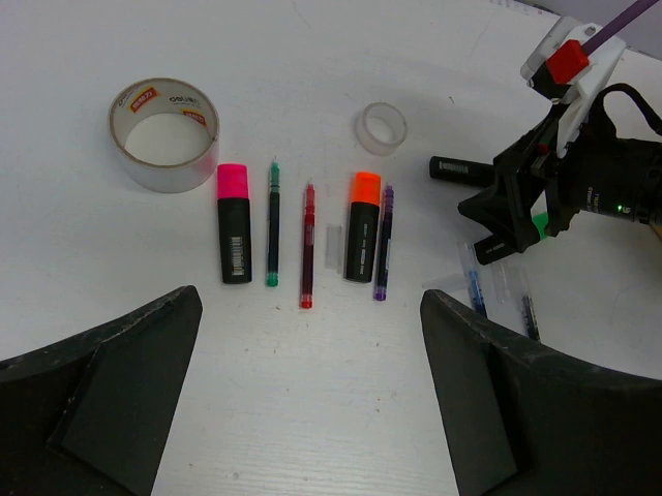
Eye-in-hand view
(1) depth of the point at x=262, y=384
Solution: 33 cm
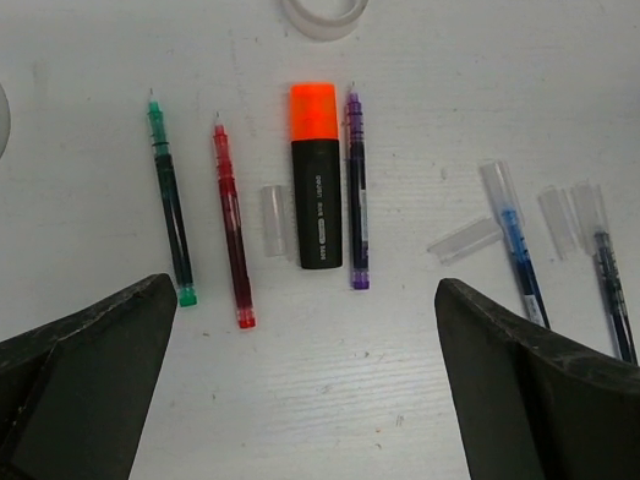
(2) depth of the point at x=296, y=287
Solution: 28 cm
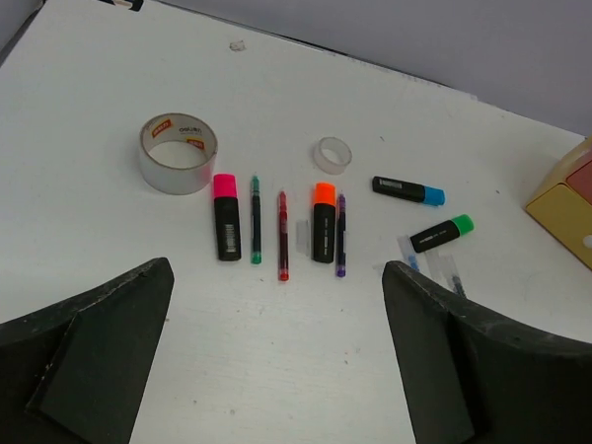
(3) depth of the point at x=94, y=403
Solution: 9 cm
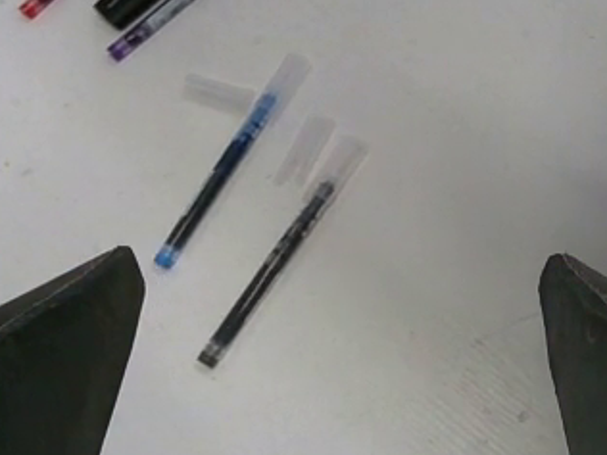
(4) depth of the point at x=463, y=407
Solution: 36 cm
